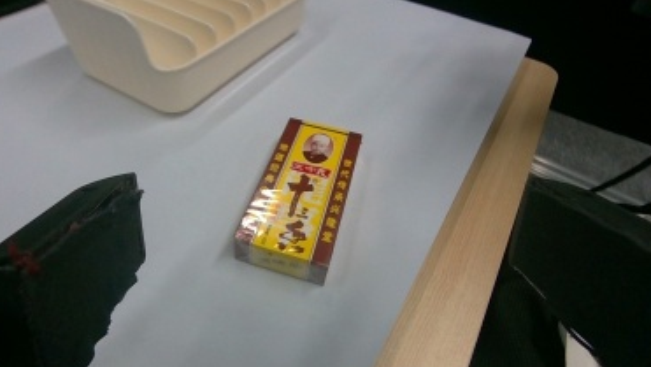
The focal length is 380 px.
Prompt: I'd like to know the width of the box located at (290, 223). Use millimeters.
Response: 57mm

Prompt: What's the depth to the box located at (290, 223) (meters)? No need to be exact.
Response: 0.23m

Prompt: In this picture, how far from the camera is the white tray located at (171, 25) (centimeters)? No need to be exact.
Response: 33cm

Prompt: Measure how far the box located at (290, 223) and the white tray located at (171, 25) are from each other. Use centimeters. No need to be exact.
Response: 22cm

